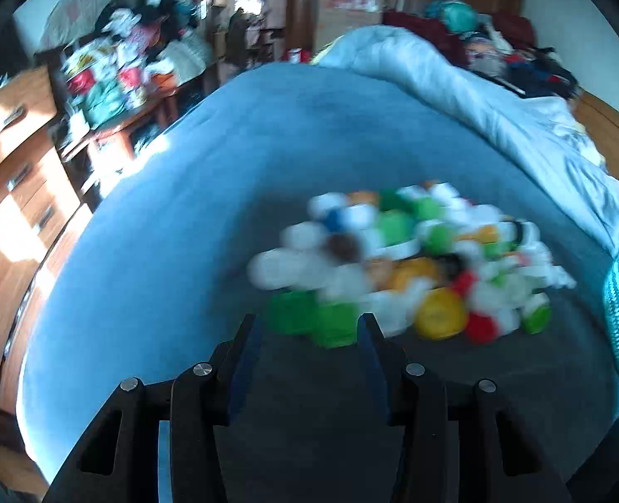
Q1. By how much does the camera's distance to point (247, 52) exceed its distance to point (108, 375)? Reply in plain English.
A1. The offset in depth of point (247, 52) relative to point (108, 375) is 2.677 m.

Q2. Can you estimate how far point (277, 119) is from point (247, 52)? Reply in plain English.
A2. The vector from point (247, 52) to point (277, 119) has a length of 3.659 m.

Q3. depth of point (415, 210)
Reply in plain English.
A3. The distance between the lens and point (415, 210) is 0.237 m.

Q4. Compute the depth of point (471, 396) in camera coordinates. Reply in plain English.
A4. Point (471, 396) lies at roughly 0.063 m from the camera.

